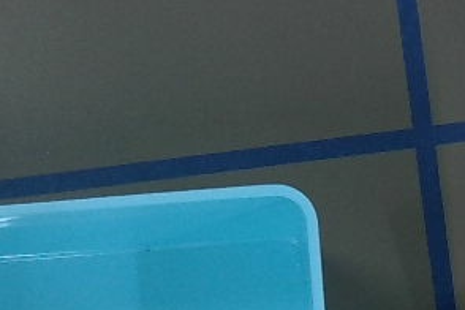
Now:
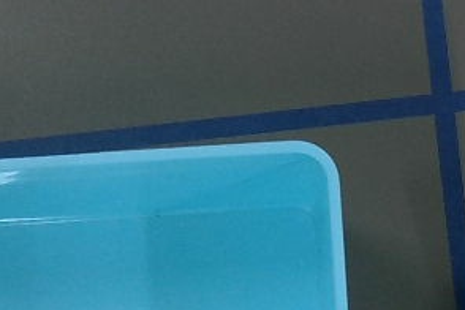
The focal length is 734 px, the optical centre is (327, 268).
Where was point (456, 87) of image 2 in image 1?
[436, 121]
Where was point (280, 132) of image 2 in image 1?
[266, 167]
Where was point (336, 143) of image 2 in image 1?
[319, 178]
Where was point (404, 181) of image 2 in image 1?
[386, 213]
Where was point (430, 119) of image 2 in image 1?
[411, 152]
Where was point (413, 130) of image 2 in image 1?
[395, 164]
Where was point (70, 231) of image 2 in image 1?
[63, 266]
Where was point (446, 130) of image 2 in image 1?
[427, 163]
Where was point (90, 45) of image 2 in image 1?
[81, 85]
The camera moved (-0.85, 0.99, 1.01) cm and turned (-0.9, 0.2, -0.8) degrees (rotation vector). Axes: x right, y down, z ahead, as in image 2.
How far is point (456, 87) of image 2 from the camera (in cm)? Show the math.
Same point in image 1: (436, 121)
Lens distortion: small
With the camera's turn undone = (436, 121) rotated by (0.9, -0.2, 0.8) degrees = (436, 111)
Shift in y = 111 - 87 = 24 px
Pixels from centre = 111 - 268 = -157 px
Depth = (focal length · move down - pixels from centre · move ahead) / shift = (734 · 0.99 - (-157) · 1.01) / 24 = (726.66 - (-158.57)) / 24 = 885.23 / 24 = 36.9 cm
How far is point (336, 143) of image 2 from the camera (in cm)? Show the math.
Same point in image 1: (319, 178)
Lens distortion: small
With the camera's turn undone = (319, 178) rotated by (0.9, -0.2, 0.8) degrees = (318, 166)
Shift in y = 166 - 143 = 23 px
Pixels from centre = 166 - 268 = -102 px
Depth = (focal length · move down - pixels from centre · move ahead) / shift = (734 · 0.99 - (-102) · 1.01) / 23 = (726.66 - (-103.02)) / 23 = 829.68 / 23 = 36.1 cm
